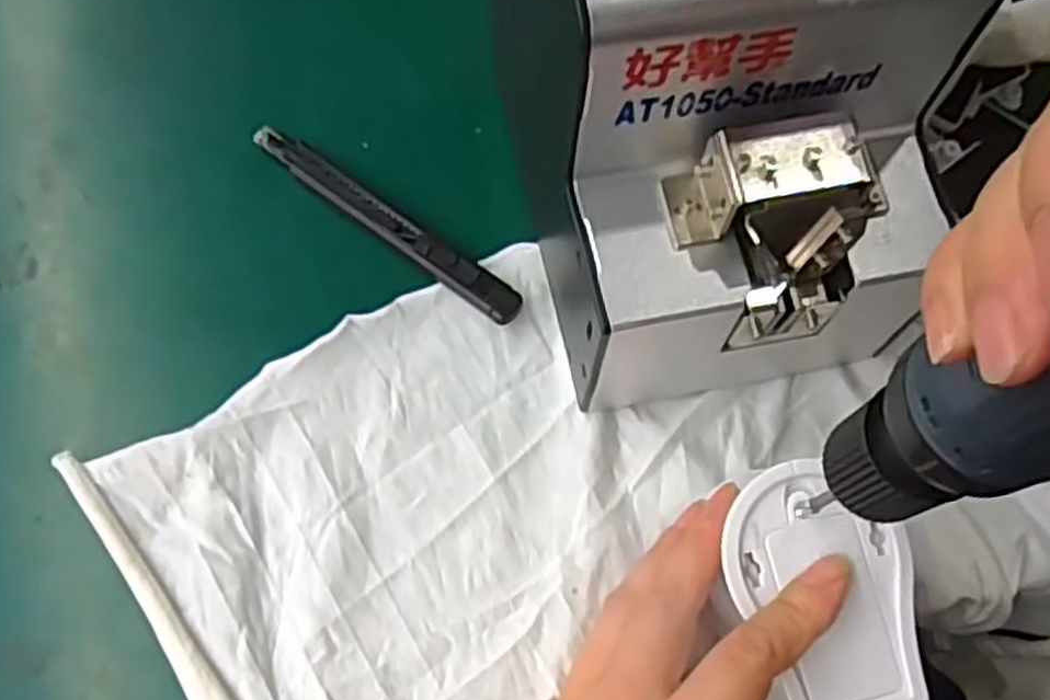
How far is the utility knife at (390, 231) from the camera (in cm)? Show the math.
Edge pixels: (259, 128), (517, 315)
Physical size parallel to the image plane ≈ 13.3 cm
Size in the image = √((517 − 259)² + (315 − 128)²) = 319 px
Focal length ≈ 860 px
Distance from the camera = focal length × physical size ÷ size in the image = 860 × 13.3 ÷ 319 = 35.9 cm
